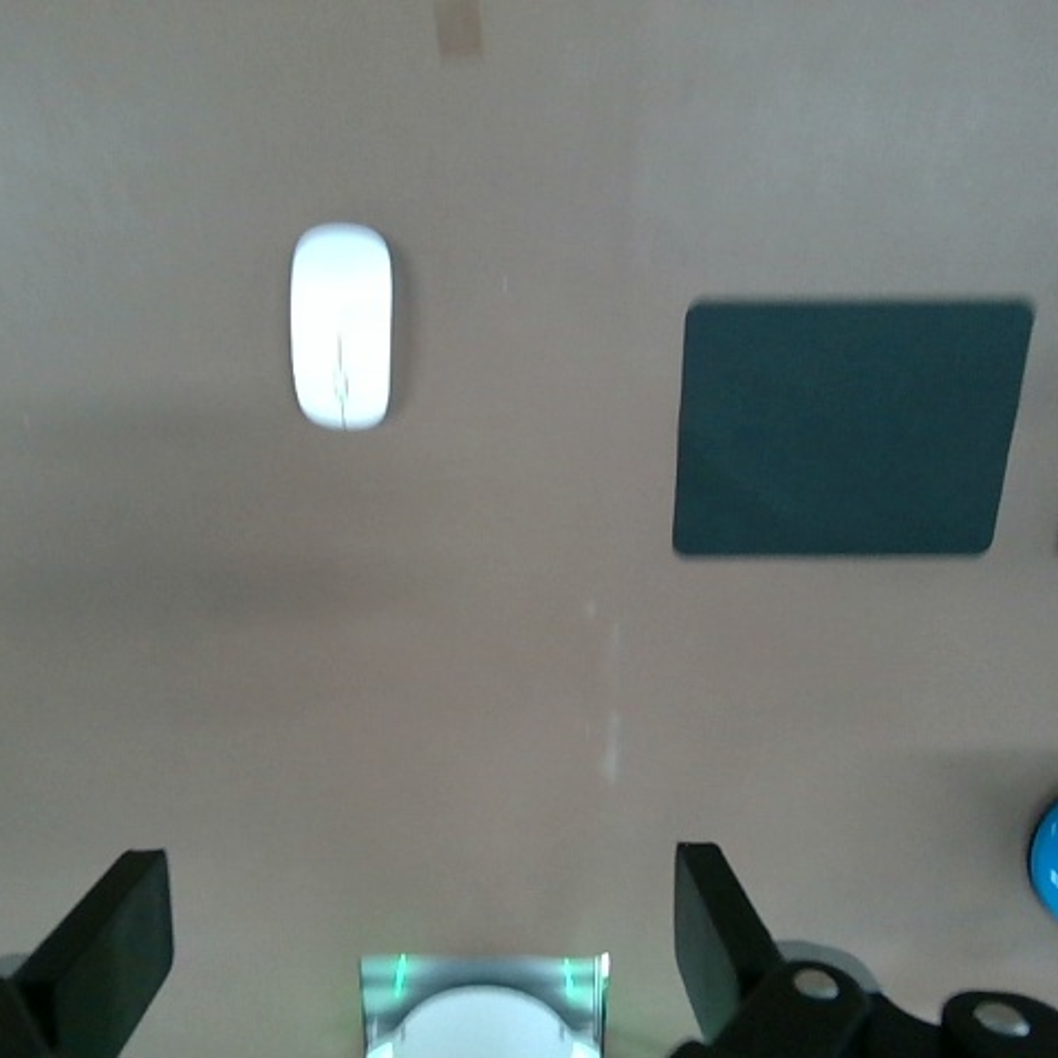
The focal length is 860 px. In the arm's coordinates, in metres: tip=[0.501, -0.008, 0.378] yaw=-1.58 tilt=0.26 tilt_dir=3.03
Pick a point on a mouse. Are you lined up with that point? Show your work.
Mouse: pixel (340, 325)
Spot straight below the gripper: (478, 426)
Error right in the picture ~ -0.079 m
Error up in the picture ~ 0.064 m
Picture right, in the arm's axes = (cos(yaw), sin(yaw)) = (cos(-1.58), sin(-1.58)) = (-0.009, -1.000)
Picture up, in the arm's axes = (-sin(yaw), cos(yaw)) = (1.000, -0.009)
Move = error right * picture right + error up * picture up = -0.079 * (-0.009, -1.000) + 0.064 * (1.000, -0.009) = (0.065, 0.078) m
Goal = tip + move = (0.501, -0.008) + (0.065, 0.078) = (0.566, 0.070) m
Length of the move = sqrt(0.065**2 + 0.078**2) = 0.102 m
Lined up (within 0.02 m)? 0.102 >= 0.02, so no
